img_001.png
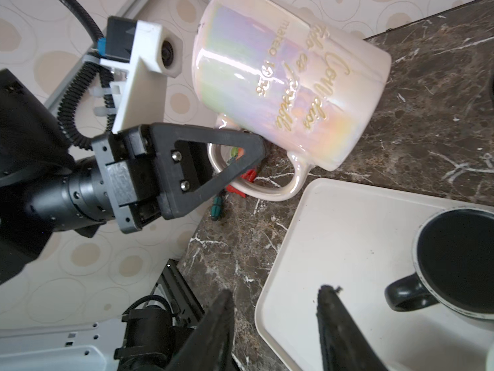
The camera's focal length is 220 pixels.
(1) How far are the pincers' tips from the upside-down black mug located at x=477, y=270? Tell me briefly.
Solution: Close to 17.1cm.
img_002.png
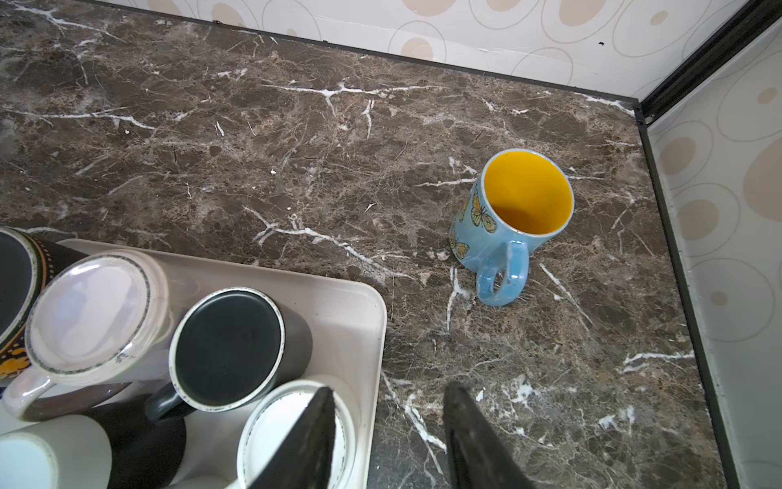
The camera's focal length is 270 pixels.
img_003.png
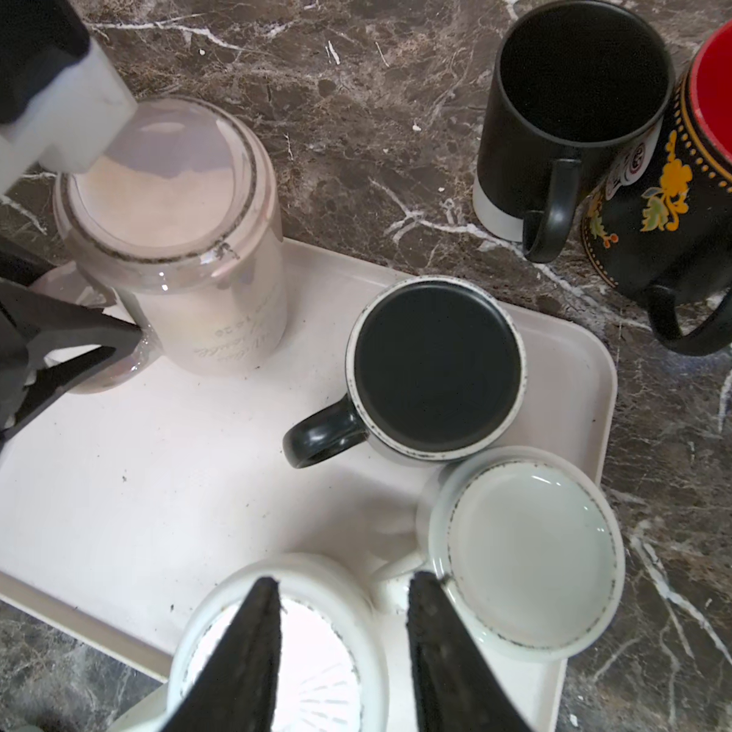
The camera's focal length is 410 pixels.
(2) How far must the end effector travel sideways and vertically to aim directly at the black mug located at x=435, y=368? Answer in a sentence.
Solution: Move the gripper 4.2cm right and 0.4cm up.
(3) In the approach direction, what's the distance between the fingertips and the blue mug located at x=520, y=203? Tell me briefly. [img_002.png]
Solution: Something like 21.8cm.
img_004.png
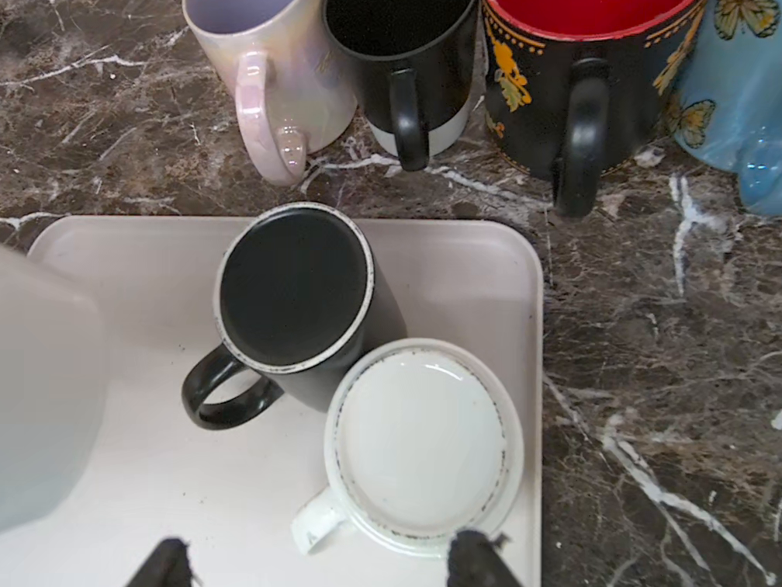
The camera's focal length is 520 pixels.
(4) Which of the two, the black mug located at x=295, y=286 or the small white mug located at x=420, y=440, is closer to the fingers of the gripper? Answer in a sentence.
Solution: Go with the small white mug.
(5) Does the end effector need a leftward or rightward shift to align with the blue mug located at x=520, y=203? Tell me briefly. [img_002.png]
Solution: Looks like right.
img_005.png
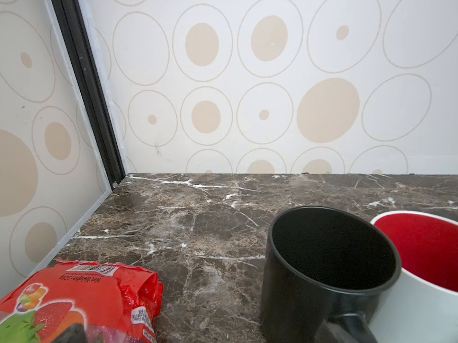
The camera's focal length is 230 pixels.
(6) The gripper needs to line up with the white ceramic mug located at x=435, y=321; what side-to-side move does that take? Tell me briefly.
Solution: From here, 15.5cm right.
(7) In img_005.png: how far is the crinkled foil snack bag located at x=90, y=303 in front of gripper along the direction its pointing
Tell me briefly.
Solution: About 7.0cm.
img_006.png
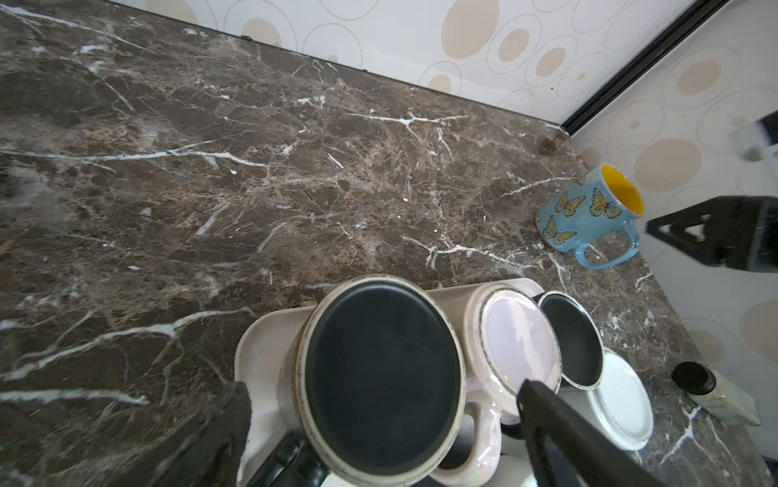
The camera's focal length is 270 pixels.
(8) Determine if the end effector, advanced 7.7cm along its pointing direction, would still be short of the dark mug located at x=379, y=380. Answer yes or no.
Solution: no
